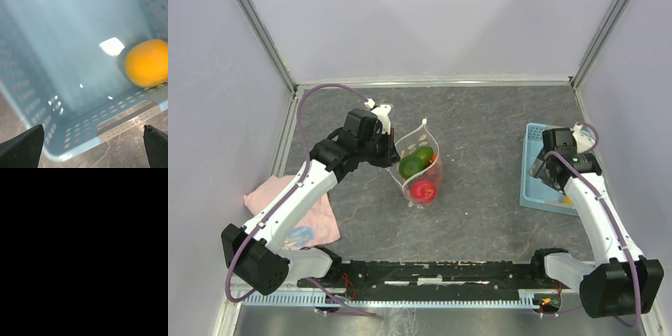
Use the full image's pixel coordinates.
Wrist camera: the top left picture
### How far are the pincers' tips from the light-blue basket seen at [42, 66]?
Around 15.6 centimeters.

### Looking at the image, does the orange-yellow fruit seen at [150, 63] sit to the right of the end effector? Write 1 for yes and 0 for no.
1

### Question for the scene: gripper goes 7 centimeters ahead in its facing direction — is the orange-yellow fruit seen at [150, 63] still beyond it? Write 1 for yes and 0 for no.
1

